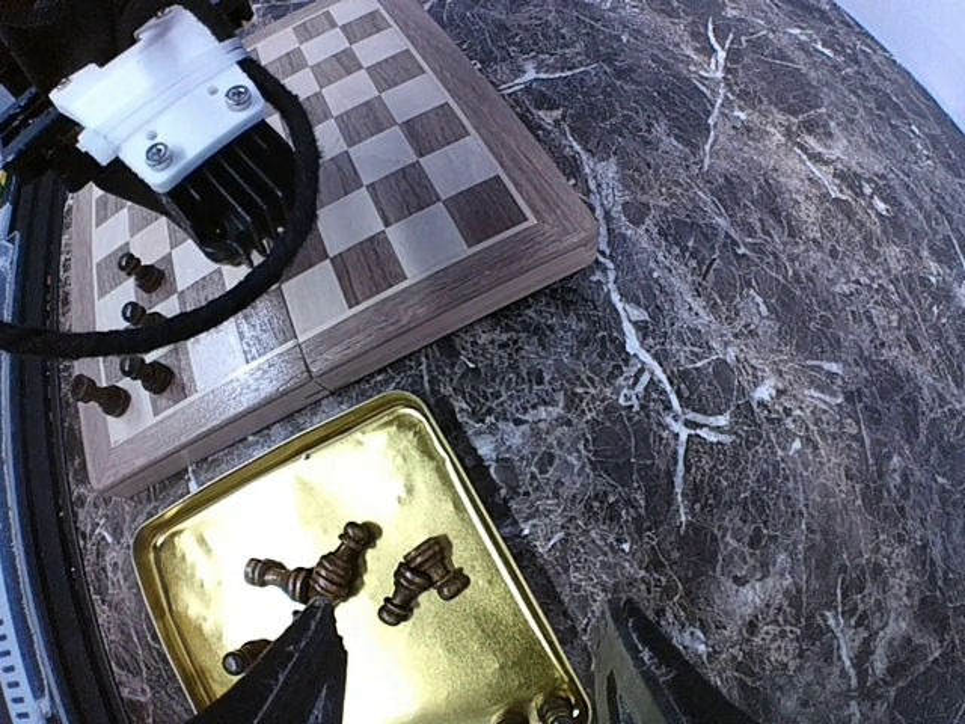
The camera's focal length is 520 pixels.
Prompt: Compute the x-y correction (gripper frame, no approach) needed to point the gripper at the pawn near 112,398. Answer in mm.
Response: left 182 mm and down 24 mm

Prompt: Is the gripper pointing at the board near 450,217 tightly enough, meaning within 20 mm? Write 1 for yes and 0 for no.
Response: 0

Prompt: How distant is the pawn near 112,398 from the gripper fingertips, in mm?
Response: 223 mm

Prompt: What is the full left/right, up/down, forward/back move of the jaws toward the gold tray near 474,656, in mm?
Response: right 2 mm, down 111 mm and forward 62 mm

